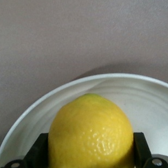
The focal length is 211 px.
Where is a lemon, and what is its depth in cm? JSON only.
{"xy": [92, 141], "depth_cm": 12.4}
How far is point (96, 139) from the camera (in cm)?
12.5
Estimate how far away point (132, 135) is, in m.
0.147
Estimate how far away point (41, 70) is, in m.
0.183
